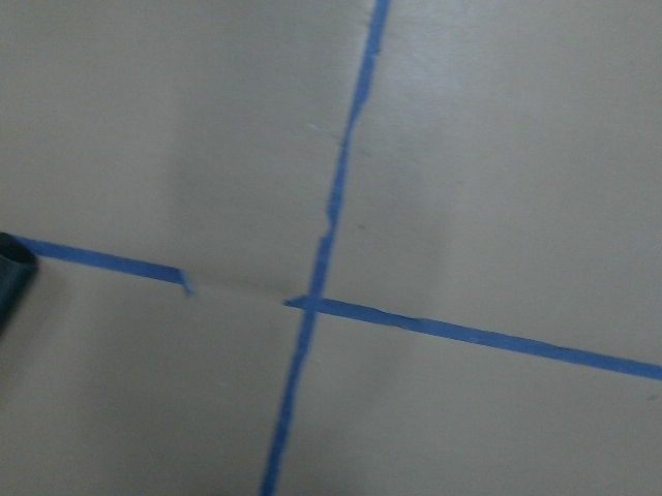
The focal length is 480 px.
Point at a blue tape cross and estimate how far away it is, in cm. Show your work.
Location: (77, 255)
Edges: (13, 237), (188, 283)
Apparent size = sqrt((188 - 13)**2 + (283 - 237)**2) = 181 px
Real size ~ 12.1 cm
Distance from the camera = focal length * real size / apparent size = 480 * 12.1 / 181 = 32.1 cm
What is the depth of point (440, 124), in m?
0.332
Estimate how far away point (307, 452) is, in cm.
31.9
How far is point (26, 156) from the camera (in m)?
0.321
